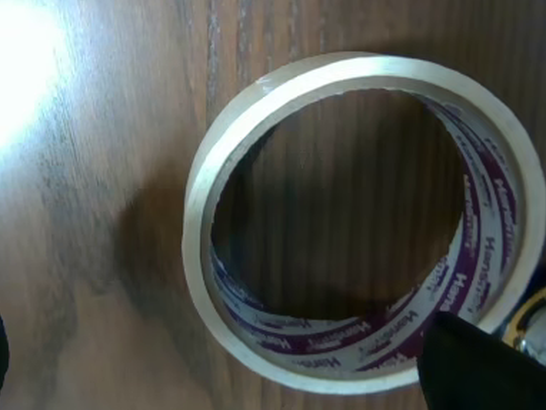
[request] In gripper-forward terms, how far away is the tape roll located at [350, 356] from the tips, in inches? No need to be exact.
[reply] Roughly 1in
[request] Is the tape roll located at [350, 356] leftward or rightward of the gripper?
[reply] Right
